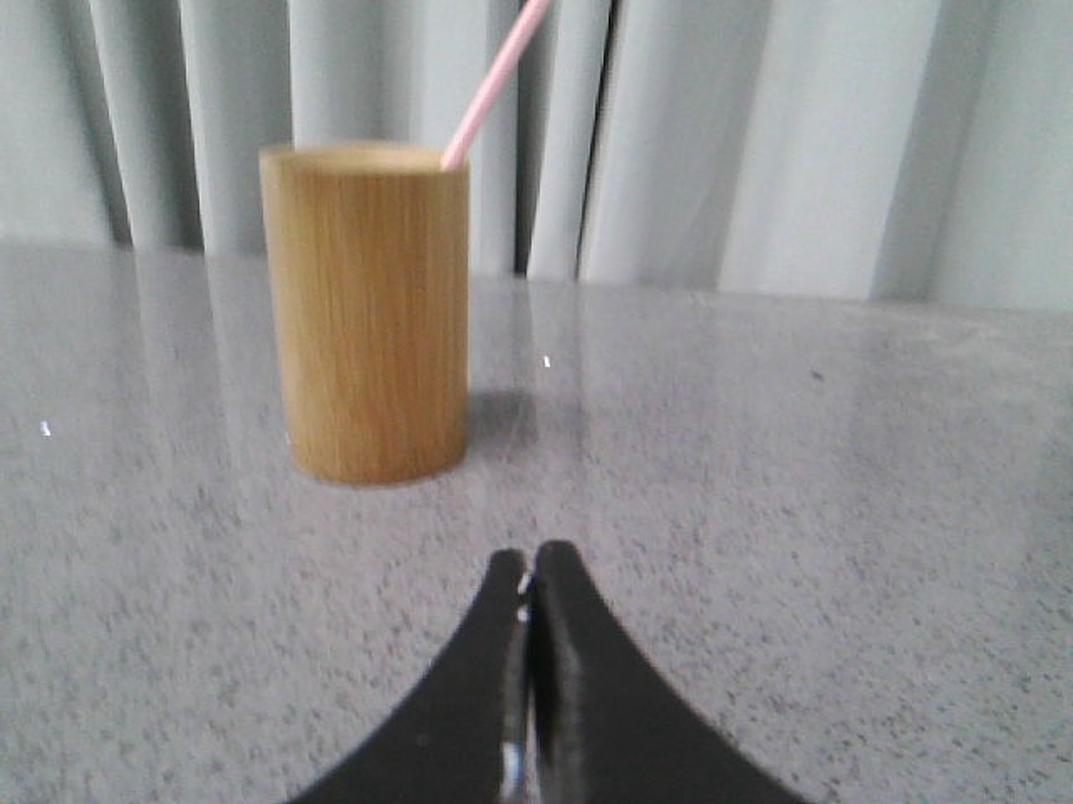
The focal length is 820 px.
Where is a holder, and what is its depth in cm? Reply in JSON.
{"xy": [368, 334], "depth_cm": 32.0}
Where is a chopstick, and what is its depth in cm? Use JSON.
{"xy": [492, 82], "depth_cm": 33.5}
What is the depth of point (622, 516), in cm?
33.2
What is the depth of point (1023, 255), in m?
0.653
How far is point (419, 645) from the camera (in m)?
0.256
